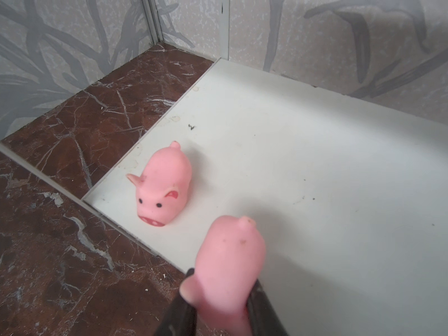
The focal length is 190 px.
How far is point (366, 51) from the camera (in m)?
0.36
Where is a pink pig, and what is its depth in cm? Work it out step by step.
Position in the image: (162, 184)
Edges: (137, 202), (191, 169)
Size in pixels = sqrt((191 - 137)**2 + (202 - 169)**2) = 63 px
True size ~ 3.7 cm
Depth = focal length * true size / size in pixels = 190 * 3.7 / 63 = 11.2 cm
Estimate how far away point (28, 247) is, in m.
0.28
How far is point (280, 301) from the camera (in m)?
0.10
